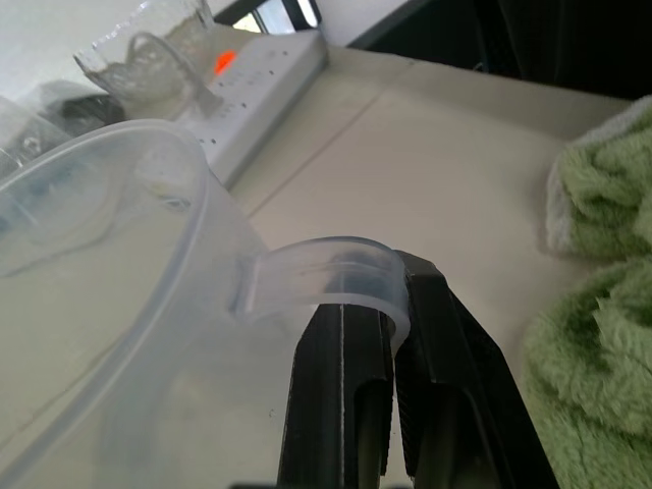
Input: How far away does the green towel at <601, 337> sit from the point where this was shot? (Unit: inches) Just the number.
Output: 5
Input: Work out how far the surface at <633, 145> is from the camera's viewpoint. (Unit: inches) Just the number.
Output: 6
Input: What's the camera depth reading for the surface at <351, 124>? (Unit: inches) Just the number.
Output: 12
